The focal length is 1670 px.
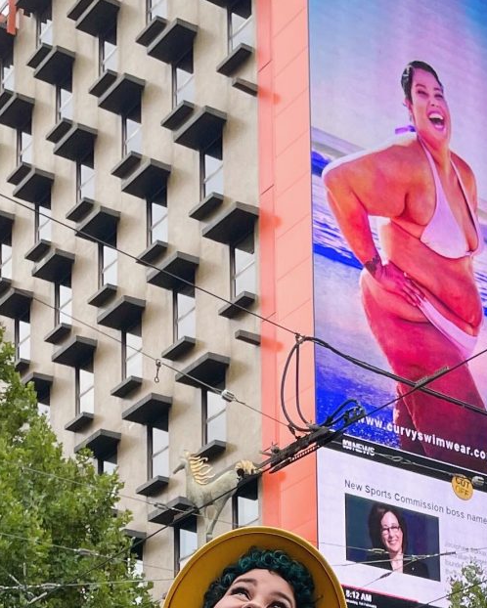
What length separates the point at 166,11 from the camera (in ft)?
148

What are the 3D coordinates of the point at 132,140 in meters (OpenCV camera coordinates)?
(-3.01, -4.44, 45.33)

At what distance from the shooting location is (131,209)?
146 ft

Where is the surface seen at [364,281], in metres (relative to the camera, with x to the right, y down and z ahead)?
(2.83, -0.54, 39.22)

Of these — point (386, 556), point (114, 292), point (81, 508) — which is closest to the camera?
point (81, 508)

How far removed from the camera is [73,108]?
48.1m

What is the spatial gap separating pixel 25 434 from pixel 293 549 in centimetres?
2576

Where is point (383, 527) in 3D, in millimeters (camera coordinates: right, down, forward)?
(3139, 4995, 37202)

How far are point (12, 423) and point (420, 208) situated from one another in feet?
46.8

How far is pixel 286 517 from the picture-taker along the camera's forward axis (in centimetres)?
3626

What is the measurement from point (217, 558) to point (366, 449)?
3245 centimetres

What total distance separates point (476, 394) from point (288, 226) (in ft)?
21.0

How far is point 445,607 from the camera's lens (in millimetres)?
37820

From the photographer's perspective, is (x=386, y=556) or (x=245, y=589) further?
(x=386, y=556)

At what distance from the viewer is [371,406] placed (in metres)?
38.0

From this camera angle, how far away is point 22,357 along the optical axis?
156 ft

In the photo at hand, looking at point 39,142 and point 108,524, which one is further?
point 39,142

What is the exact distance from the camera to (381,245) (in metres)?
40.1

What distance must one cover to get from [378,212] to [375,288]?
6.73ft

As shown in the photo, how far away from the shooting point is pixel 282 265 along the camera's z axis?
38.9 meters

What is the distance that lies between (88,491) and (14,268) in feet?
66.5

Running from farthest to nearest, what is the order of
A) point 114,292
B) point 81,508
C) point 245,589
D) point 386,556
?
point 114,292, point 386,556, point 81,508, point 245,589

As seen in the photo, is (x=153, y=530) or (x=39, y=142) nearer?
(x=153, y=530)
